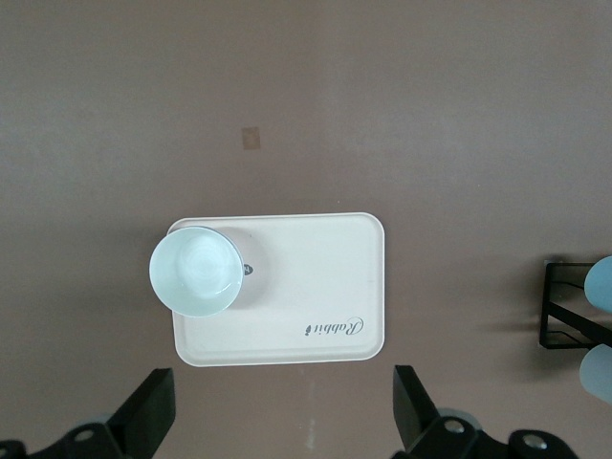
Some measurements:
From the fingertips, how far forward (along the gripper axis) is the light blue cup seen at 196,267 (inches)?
Estimated 13.8 in.
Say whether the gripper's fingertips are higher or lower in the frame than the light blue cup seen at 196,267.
In the frame, the gripper's fingertips appear lower than the light blue cup seen at 196,267.
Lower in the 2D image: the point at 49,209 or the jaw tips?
The jaw tips are lower in the 2D image.
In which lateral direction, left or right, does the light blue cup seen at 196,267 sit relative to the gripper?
My answer: left.
